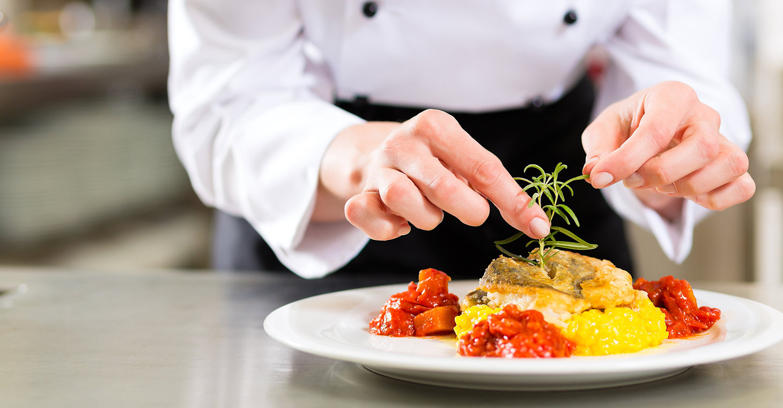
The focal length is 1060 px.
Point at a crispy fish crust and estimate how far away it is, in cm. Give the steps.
Position in the image: (556, 290)
Opposite edges: (464, 299), (631, 285)
Size in the image = √((631 − 464)² + (299 − 285)²) = 168 px
True size ≈ 9.7 cm
Depth = focal length × true size ÷ size in the image = 1060 × 9.7 ÷ 168 = 61.2 cm
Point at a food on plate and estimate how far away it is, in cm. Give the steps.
Position in the image: (548, 300)
Opposite edges: (384, 305), (717, 309)
Size in the image = √((717 − 384)² + (309 − 305)²) = 333 px
True size ≈ 19.1 cm
Depth = focal length × true size ÷ size in the image = 1060 × 19.1 ÷ 333 = 60.8 cm
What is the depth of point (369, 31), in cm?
89.0
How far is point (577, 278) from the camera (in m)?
0.615
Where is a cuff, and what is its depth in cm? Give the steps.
Position in the image: (294, 184)
Opposite edges: (279, 107), (311, 277)
Size in the image = √((311 − 279)² + (277 − 107)²) = 173 px
True size ≈ 13.5 cm
Depth = focal length × true size ÷ size in the image = 1060 × 13.5 ÷ 173 = 82.7 cm
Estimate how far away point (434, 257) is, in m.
0.976
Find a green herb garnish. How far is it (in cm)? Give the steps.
Position in the image: (551, 209)
Opposite edges: (549, 276), (558, 163)
Size in the image = √((558 − 549)² + (276 − 163)²) = 113 px
True size ≈ 6.7 cm
Depth = focal length × true size ÷ size in the image = 1060 × 6.7 ÷ 113 = 62.8 cm
